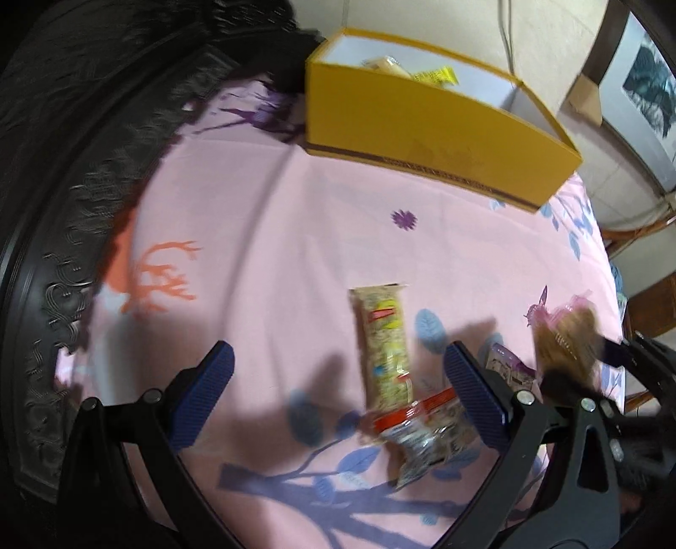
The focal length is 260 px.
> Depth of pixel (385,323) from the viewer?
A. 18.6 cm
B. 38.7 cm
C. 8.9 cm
A
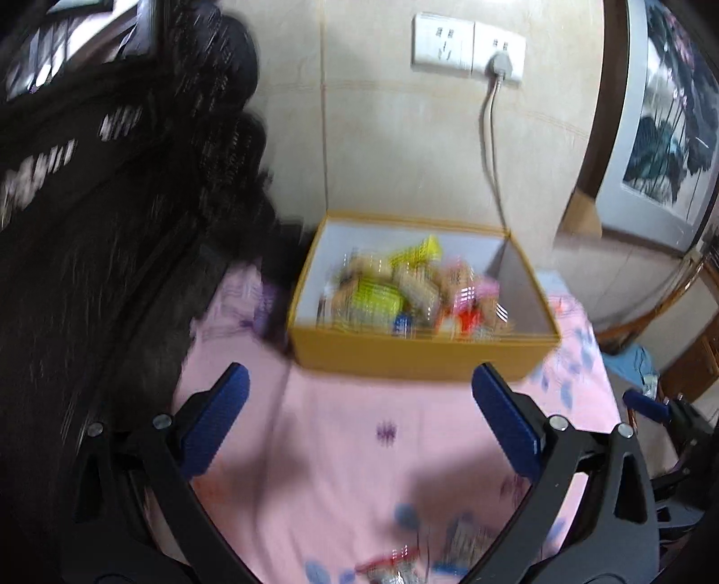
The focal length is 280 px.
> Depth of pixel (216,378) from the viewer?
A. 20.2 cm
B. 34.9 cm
B
